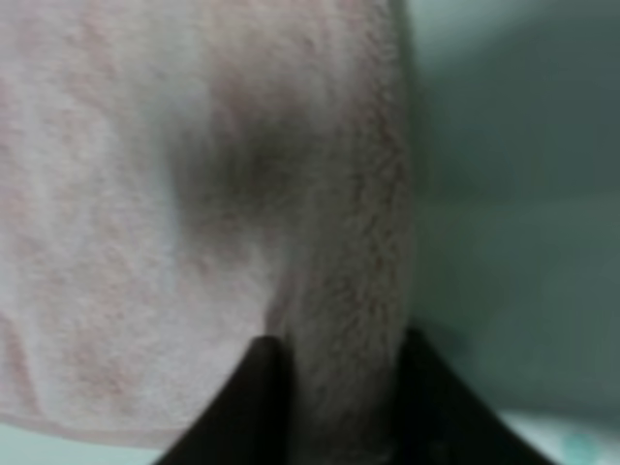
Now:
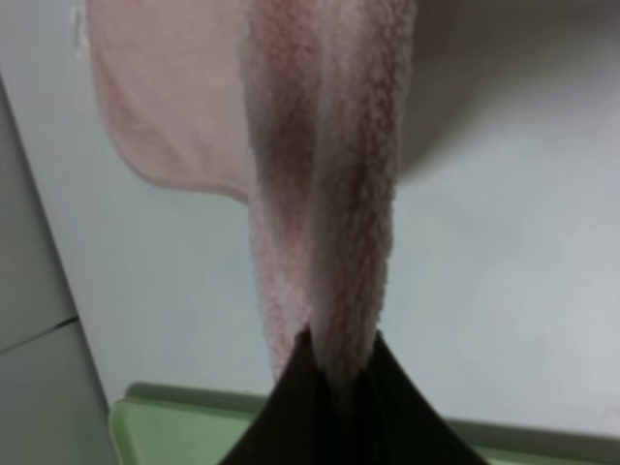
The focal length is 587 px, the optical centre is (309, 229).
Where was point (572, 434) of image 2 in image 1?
out of view
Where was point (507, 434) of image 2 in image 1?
out of view
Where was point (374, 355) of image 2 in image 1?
on the gripper
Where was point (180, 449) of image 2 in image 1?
out of view
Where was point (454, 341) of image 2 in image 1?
out of view
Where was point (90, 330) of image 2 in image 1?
out of view
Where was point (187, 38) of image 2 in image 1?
out of view
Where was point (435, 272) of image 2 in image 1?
out of view
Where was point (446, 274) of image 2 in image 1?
out of view
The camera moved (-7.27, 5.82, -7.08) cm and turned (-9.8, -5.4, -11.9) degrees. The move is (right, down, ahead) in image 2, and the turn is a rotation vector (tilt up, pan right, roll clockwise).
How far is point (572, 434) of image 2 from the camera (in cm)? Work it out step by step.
In image 1: out of view, so can't triangulate
Depth by eye ≈ 25.0 cm
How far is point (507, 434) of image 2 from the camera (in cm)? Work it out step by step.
In image 1: out of view, so can't triangulate
Depth by eye ≈ 26.8 cm
